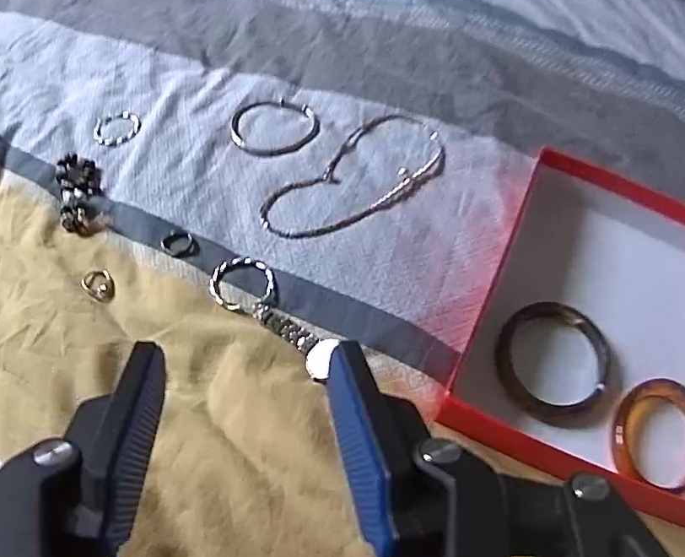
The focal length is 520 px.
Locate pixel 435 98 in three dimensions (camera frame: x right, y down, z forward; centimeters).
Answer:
(8.5, -15.3, 42.9)

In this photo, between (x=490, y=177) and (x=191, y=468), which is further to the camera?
(x=490, y=177)

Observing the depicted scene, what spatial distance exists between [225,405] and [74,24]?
513 mm

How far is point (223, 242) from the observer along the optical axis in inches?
13.12

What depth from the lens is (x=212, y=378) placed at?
0.275 metres

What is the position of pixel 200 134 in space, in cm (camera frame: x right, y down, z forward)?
(-11.3, -11.5, 39.4)

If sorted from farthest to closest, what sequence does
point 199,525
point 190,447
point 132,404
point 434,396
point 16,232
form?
point 16,232 > point 434,396 > point 190,447 > point 199,525 > point 132,404

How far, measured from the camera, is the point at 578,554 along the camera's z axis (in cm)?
6.6

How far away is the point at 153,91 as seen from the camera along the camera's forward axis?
43.2cm

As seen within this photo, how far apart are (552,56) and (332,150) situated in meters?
0.291

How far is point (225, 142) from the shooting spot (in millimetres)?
390

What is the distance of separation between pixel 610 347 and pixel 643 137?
233 millimetres

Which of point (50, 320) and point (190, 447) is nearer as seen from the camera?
point (190, 447)

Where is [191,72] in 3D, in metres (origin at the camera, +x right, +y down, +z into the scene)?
(-0.140, -0.197, 0.452)

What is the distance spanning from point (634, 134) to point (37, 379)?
0.517 m

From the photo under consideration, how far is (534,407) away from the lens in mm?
277

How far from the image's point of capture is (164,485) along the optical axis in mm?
239

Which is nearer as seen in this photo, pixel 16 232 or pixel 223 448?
pixel 223 448

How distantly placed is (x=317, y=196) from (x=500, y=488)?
297 millimetres

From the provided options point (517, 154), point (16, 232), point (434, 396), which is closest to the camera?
point (434, 396)

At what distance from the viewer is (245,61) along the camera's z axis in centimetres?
46.4

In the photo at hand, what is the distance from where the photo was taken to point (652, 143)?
41.4 centimetres

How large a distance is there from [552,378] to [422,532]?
243 mm
